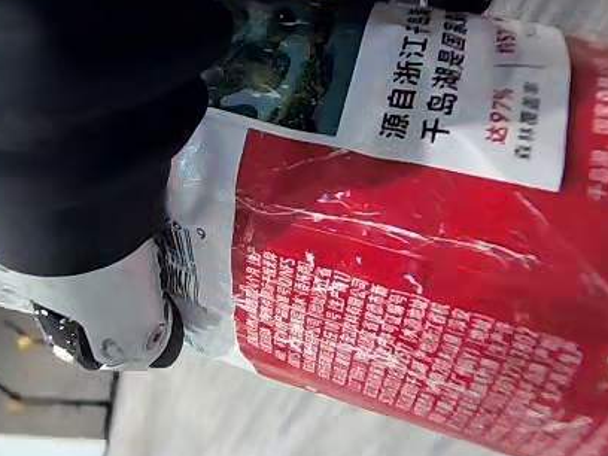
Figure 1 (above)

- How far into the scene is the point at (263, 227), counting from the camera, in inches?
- Around 3.0 in.
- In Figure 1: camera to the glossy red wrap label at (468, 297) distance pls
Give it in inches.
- Around 3.0 in.
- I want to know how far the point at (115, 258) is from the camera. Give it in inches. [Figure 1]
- Approximately 2.7 in.
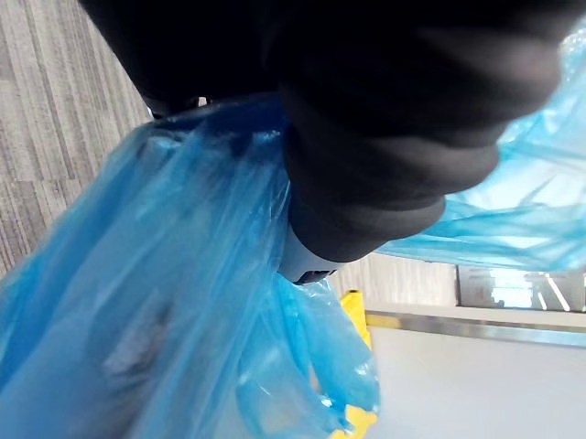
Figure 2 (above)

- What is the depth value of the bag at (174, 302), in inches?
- Roughly 3.9 in from the viewpoint.
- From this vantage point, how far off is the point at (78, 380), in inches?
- I'd estimate 4.0 in.
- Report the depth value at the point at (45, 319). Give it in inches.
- Looks like 4.2 in.
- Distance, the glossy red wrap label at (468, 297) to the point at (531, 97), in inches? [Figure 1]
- About 1.3 in, straight-line.
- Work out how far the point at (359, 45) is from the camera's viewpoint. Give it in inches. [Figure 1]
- 2.8 in or so.
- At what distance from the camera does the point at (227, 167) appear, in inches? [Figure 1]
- Depth: 2.9 in.
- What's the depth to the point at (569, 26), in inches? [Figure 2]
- About 1.7 in from the camera.
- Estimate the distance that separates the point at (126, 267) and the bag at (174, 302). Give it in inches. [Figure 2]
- Looks like 0.9 in.
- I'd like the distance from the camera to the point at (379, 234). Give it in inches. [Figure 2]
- About 3.1 in.
